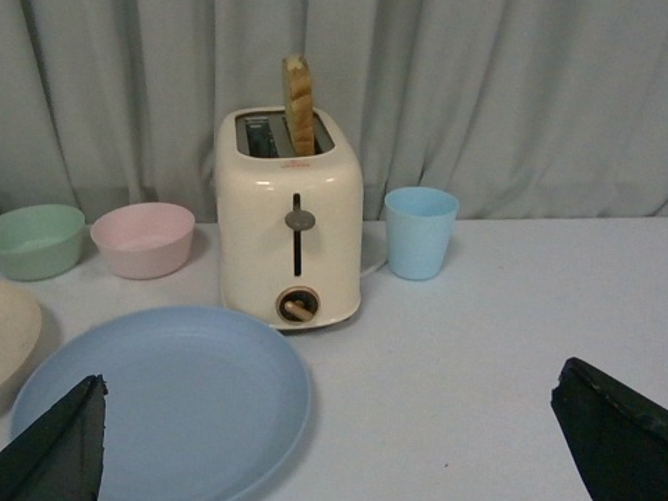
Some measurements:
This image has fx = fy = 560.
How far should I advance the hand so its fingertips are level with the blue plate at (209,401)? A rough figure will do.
about 25 centimetres
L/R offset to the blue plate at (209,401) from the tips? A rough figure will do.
5 centimetres left
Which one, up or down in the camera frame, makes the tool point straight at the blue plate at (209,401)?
down
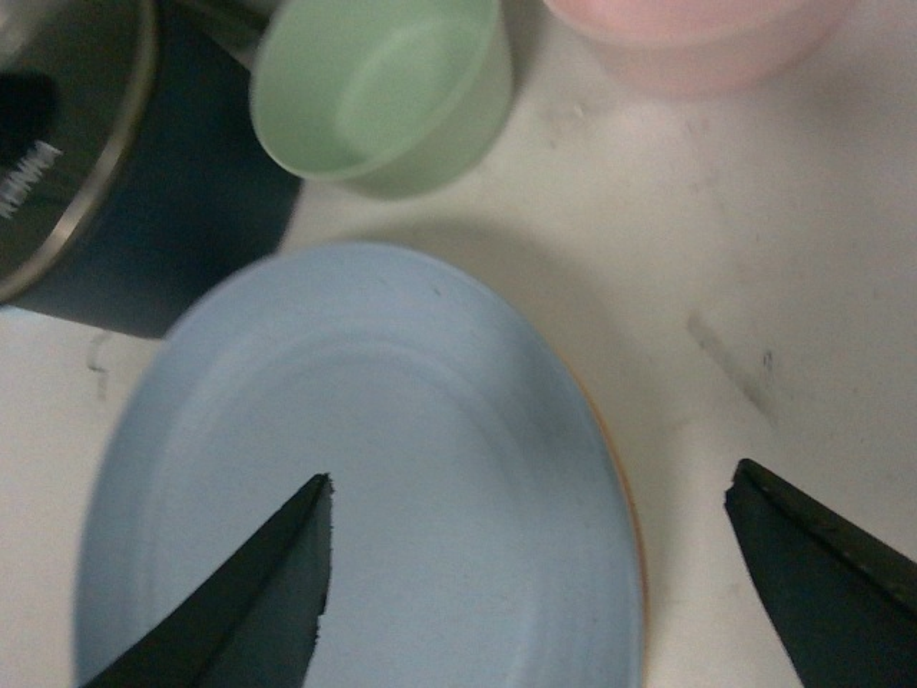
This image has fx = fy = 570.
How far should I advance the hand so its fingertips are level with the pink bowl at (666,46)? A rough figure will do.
about 12 centimetres
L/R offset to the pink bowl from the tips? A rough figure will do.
6 centimetres right
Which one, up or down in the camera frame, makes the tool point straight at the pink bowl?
up
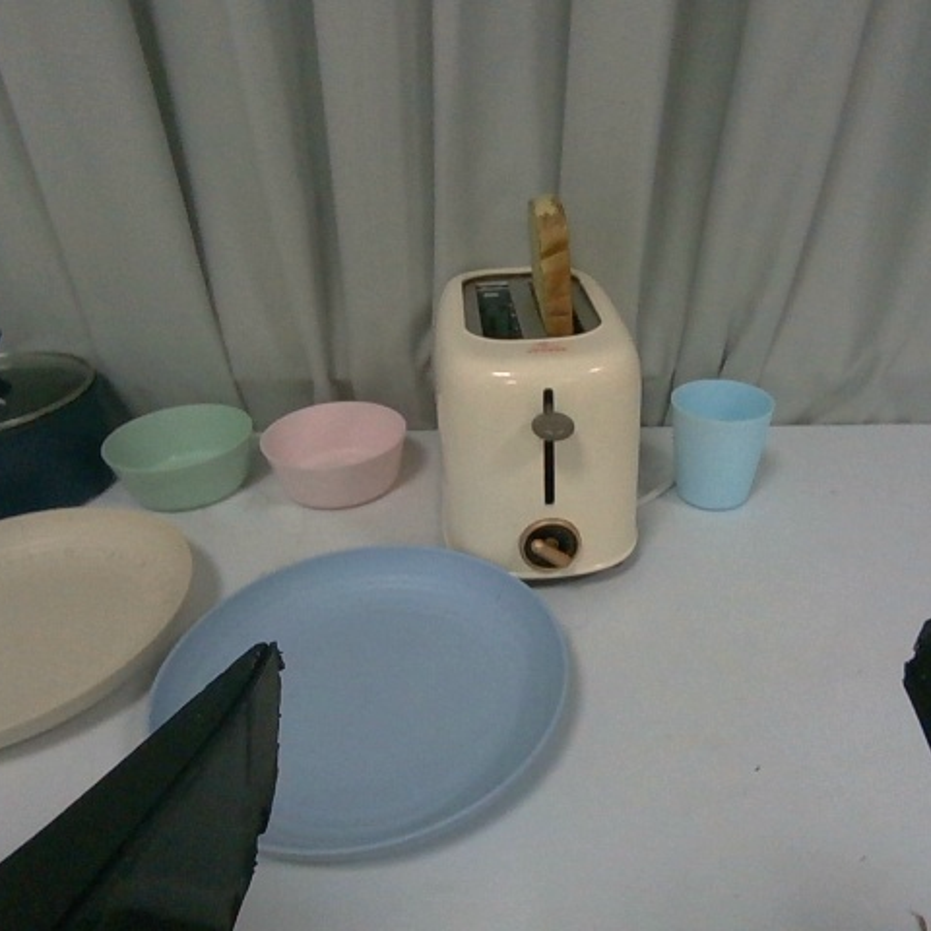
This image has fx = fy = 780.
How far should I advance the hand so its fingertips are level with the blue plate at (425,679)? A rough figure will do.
about 25 centimetres
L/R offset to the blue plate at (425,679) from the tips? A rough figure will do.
5 centimetres left
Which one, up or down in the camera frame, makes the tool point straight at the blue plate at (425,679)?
down
